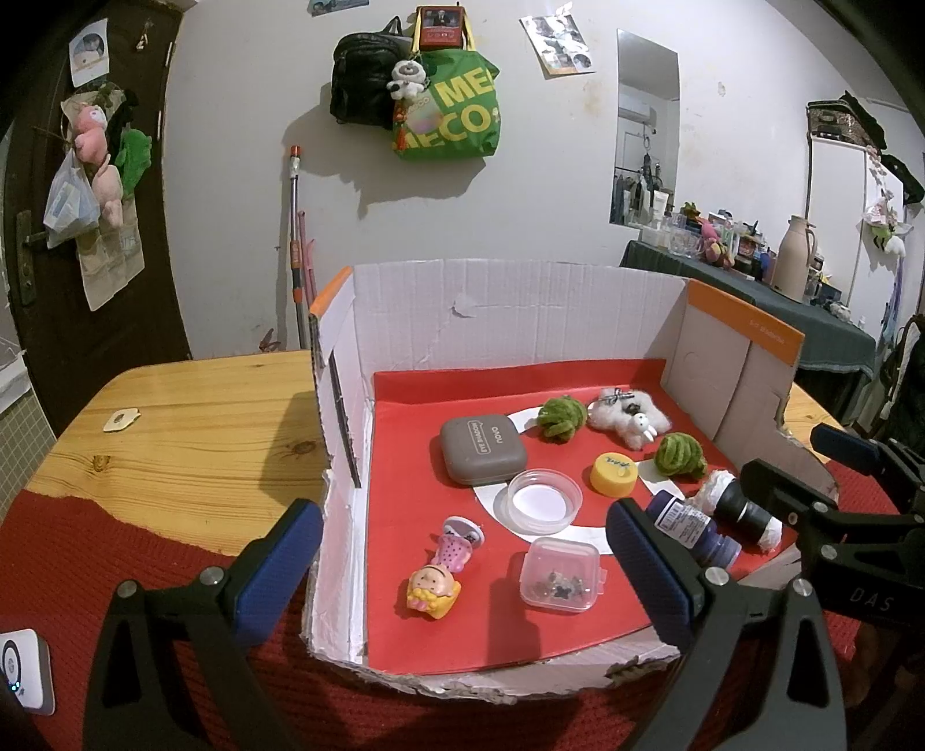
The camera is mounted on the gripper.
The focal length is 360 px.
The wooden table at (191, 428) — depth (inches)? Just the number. 9.7
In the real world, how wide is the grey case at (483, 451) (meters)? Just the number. 0.048
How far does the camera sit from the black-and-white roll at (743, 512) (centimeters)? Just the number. 14.7
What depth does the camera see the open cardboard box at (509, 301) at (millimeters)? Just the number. 250
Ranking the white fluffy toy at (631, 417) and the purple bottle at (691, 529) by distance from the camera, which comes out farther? white fluffy toy
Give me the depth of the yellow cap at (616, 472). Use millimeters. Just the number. 197
